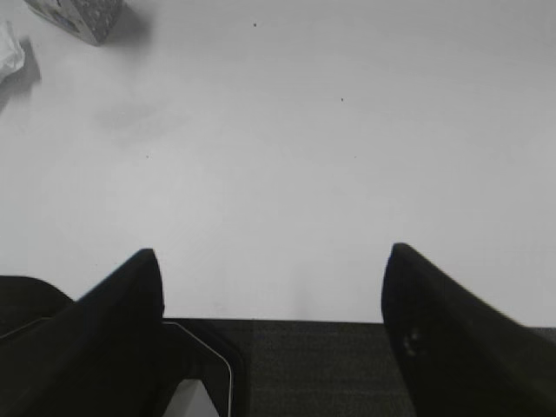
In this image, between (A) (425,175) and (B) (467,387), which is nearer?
(B) (467,387)

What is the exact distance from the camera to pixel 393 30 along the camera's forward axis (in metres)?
0.330

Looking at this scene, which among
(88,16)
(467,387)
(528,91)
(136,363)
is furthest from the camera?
(528,91)

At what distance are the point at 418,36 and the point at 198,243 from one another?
22.8 centimetres

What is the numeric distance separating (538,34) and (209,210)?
284mm

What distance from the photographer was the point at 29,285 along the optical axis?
0.961ft

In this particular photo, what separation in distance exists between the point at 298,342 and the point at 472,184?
85.4cm

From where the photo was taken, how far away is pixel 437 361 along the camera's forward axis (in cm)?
8.9

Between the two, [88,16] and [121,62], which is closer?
[88,16]

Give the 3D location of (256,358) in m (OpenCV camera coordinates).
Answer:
(-0.057, 0.410, 1.060)

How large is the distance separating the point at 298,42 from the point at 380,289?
193 millimetres

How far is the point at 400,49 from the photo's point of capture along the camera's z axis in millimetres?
328

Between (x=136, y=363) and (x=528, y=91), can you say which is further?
(x=528, y=91)

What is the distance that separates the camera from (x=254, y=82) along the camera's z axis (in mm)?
322

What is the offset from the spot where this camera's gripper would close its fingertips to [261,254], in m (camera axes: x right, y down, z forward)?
(-0.011, 0.018, 0.177)

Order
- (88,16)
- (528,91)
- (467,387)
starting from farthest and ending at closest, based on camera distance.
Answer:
(528,91), (88,16), (467,387)

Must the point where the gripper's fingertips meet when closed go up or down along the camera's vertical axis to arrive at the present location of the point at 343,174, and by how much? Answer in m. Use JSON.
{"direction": "up", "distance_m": 0.039}

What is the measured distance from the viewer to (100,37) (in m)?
0.320

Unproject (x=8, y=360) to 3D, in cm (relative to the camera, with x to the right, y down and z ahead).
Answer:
(-4.4, 2.7, 7.0)

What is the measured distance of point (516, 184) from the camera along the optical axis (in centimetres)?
31.0

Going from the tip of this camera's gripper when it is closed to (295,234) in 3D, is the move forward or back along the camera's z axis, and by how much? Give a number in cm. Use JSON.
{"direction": "forward", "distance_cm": 18.0}

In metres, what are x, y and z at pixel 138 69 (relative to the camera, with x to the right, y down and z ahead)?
(-0.106, -0.092, 0.323)

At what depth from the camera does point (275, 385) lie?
3.445ft

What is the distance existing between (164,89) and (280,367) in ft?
2.955

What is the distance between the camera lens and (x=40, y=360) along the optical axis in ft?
0.228

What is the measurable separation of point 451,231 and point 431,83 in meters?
0.112

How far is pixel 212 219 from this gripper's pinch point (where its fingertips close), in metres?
0.188
